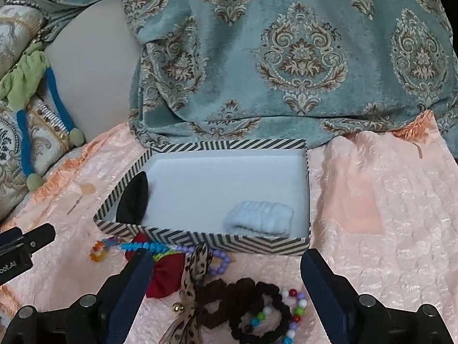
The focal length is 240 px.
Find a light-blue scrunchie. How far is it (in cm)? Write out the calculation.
Position in the image: (259, 220)
Edges: (227, 215), (292, 220)
Apparent span = sqrt((292 - 227)^2 + (220 - 215)^2) = 65 px
Real span ≈ 8.2 cm
Depth = focal length * real span / apparent span = 240 * 8.2 / 65 = 30.3 cm
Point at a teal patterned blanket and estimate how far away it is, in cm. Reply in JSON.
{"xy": [278, 32], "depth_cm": 43.5}
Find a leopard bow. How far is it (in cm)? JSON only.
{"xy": [190, 313], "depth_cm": 22.4}
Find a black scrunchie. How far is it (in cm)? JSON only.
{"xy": [135, 200], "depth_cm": 38.2}
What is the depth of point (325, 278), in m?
0.082
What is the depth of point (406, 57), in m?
0.354
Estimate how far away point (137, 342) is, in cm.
22.0
